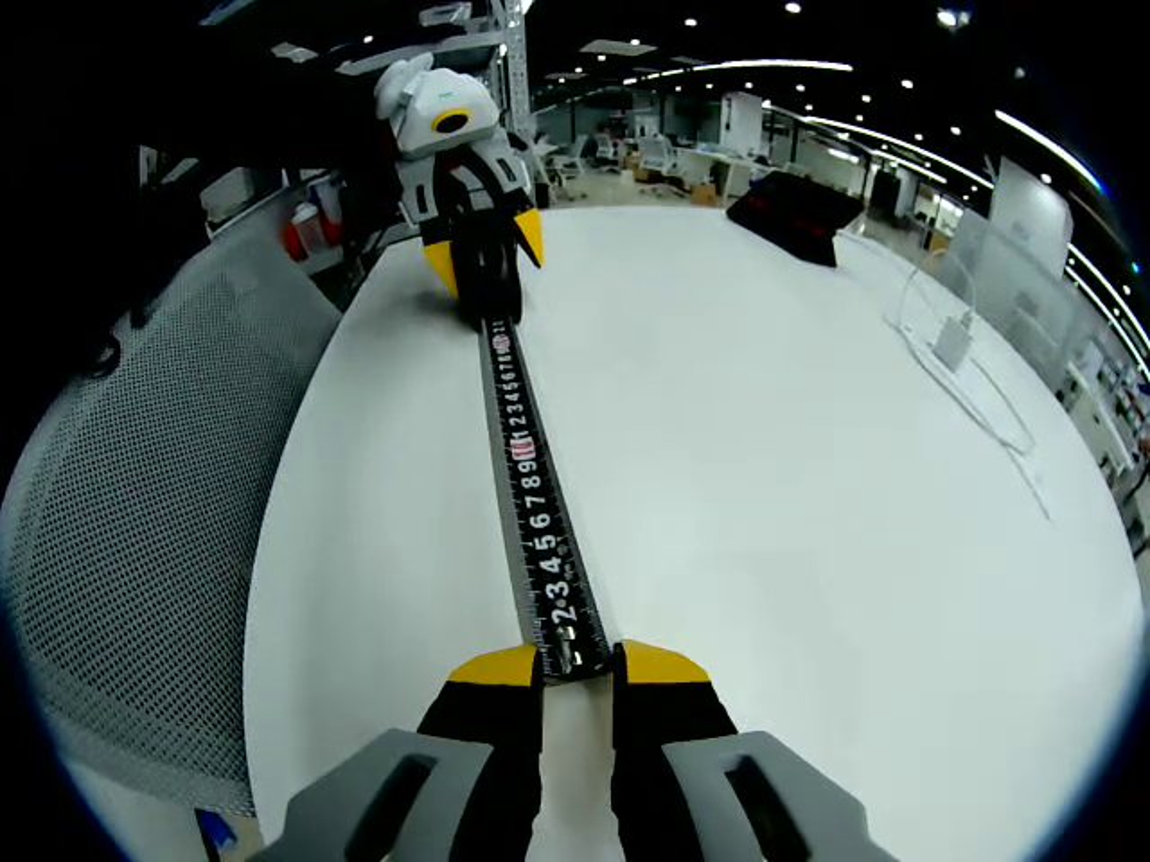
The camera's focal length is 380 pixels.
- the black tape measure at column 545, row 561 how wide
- 3 cm or so.
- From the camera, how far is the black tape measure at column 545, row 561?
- Roughly 14 cm from the viewpoint.
